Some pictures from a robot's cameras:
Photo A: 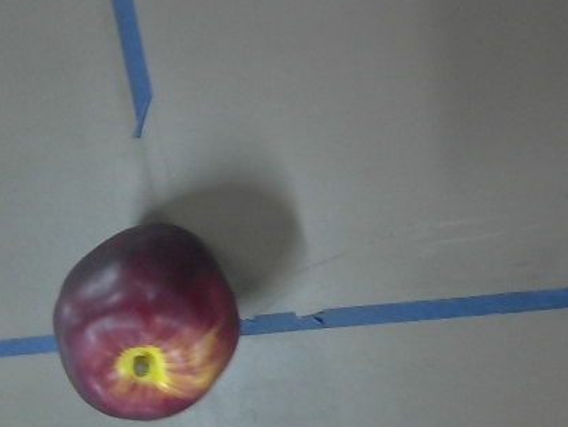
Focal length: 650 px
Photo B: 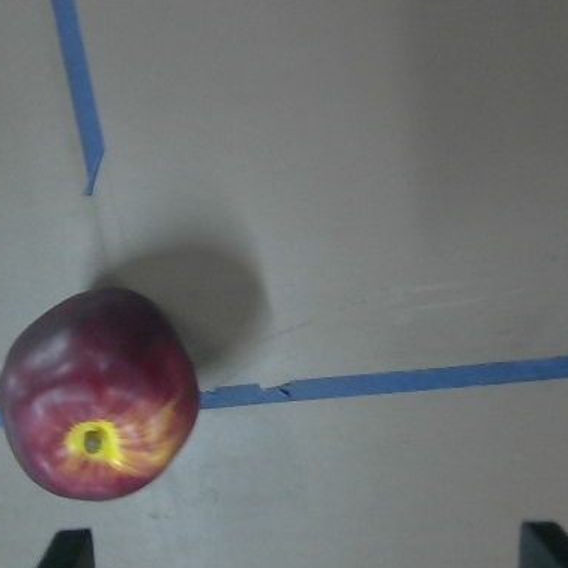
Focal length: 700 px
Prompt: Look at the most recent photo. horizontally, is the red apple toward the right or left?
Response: Left

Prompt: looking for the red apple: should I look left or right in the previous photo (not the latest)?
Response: Left

